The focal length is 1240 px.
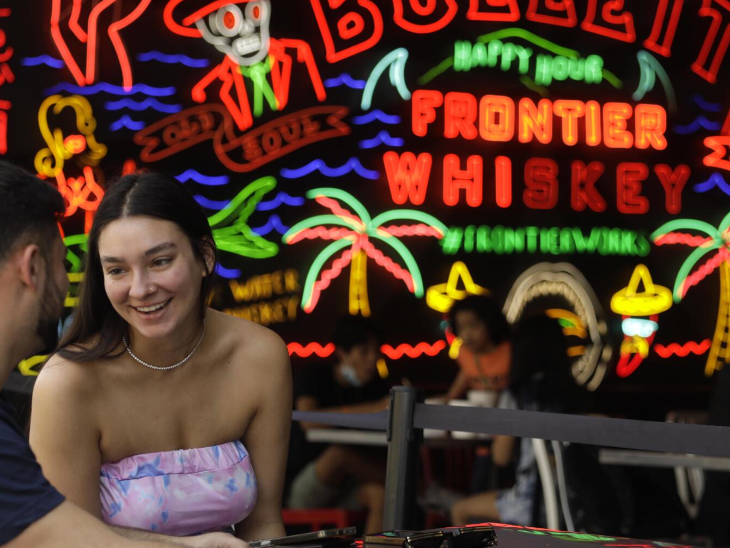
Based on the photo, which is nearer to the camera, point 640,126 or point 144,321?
point 144,321

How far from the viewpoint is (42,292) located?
1.69 m

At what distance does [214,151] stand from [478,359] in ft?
4.97

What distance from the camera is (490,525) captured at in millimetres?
2179

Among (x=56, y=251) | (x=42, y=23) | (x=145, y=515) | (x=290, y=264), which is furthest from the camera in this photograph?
(x=290, y=264)

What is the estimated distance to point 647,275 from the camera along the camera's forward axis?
7.05 m

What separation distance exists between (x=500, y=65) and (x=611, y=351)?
169 centimetres

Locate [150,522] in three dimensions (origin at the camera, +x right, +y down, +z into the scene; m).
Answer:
(-0.39, 0.46, 2.28)

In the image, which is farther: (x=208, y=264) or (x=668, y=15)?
(x=668, y=15)

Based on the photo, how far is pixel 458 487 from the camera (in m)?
5.97

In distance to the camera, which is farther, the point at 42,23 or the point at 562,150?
the point at 562,150

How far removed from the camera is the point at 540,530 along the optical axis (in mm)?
2260

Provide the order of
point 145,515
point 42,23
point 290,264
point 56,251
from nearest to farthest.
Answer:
point 56,251 < point 145,515 < point 42,23 < point 290,264

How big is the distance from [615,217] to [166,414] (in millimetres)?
4911

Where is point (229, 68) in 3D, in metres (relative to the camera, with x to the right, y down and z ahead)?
(-0.62, -0.93, 5.61)

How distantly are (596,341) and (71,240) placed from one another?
3.11 meters

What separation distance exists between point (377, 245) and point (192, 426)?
383cm

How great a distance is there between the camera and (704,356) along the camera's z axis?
7102 millimetres

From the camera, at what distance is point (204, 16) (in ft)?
18.0

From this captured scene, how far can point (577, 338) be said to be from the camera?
22.5ft

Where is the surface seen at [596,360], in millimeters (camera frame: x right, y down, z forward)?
(1271, 473, 6843)

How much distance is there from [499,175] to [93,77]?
236 cm

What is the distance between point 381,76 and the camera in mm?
6205
